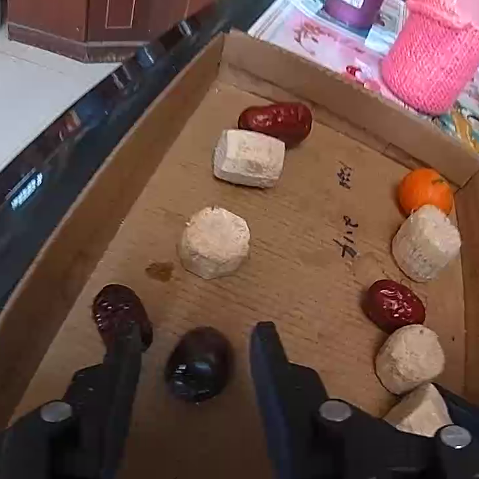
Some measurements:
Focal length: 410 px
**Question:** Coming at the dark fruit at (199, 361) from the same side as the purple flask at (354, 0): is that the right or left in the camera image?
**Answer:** right

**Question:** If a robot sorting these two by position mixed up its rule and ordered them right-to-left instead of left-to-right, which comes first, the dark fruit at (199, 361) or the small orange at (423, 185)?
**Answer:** the small orange

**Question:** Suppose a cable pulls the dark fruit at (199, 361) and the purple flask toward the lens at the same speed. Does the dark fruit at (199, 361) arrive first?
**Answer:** yes

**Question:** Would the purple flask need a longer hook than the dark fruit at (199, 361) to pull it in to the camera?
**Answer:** yes

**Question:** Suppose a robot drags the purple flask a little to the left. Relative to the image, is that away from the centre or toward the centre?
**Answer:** toward the centre

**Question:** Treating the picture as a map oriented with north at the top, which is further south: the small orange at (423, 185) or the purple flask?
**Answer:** the small orange

